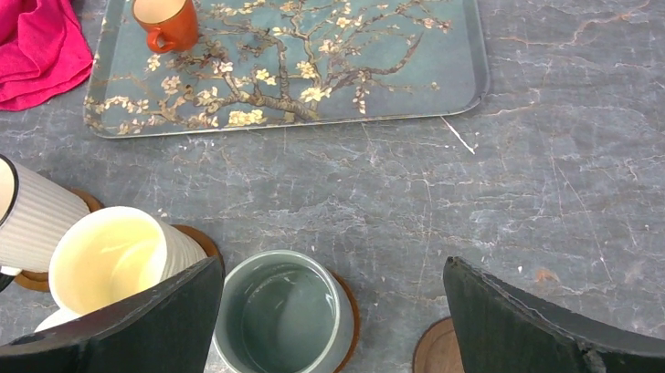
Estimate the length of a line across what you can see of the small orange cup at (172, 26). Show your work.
Actual size ≈ 6.0 cm
Edges: (141, 26), (197, 26)
Size in pixels = 197 − 141 = 56 px
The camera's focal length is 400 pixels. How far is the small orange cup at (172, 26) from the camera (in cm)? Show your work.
Depth = focal length × actual size / size in pixels = 400 × 6.0 / 56 = 42.9 cm
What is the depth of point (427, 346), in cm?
33.5
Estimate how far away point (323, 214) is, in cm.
39.0
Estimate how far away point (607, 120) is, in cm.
39.3
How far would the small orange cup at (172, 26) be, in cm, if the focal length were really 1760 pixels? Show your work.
Depth = focal length × actual size / size in pixels = 1760 × 6.0 / 56 = 188.6 cm
